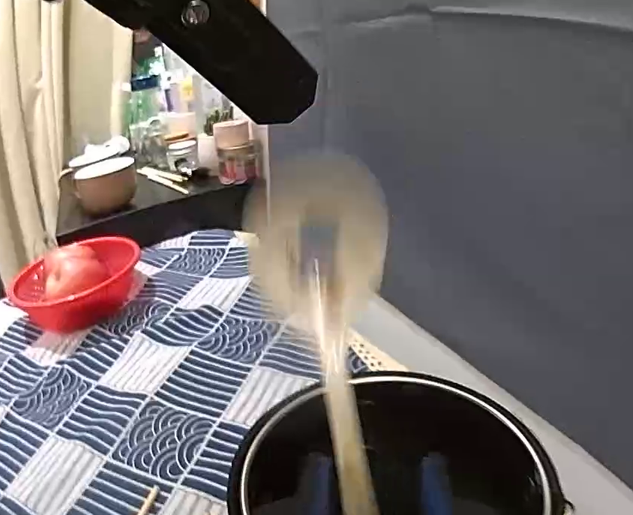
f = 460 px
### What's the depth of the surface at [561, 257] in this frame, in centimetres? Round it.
Somewhere near 29 cm.

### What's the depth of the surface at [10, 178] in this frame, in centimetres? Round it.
Somewhere near 102 cm.

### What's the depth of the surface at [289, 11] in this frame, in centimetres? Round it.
Somewhere near 57 cm.

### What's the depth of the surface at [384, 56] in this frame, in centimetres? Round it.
Somewhere near 42 cm.

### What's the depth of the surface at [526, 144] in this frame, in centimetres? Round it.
Somewhere near 30 cm.

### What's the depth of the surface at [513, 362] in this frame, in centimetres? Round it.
Somewhere near 36 cm.

